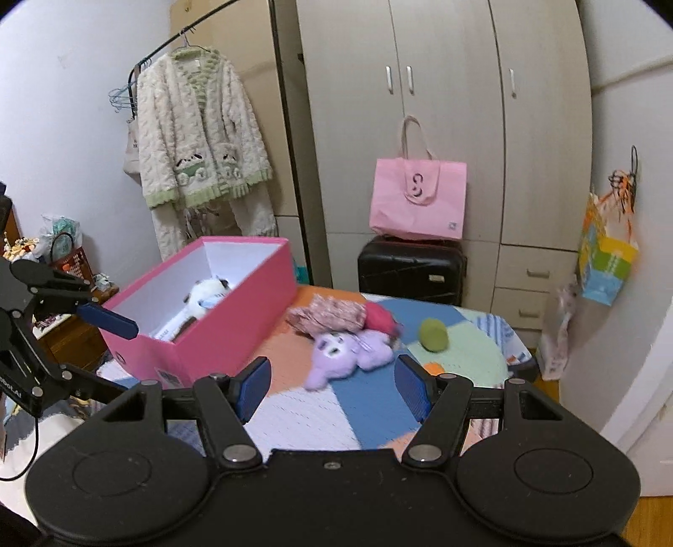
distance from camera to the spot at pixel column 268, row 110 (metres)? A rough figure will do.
The spot at pixel column 268, row 110 sits about 1.20 m away.
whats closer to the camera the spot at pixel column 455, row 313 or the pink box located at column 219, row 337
The pink box located at column 219, row 337 is closer.
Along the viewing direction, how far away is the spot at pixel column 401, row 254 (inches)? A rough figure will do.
Roughly 39 in.
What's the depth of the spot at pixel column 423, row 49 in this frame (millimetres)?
Depth: 789 mm.
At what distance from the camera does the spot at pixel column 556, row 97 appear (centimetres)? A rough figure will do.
Depth: 69 cm.
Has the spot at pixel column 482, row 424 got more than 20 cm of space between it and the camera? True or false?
True
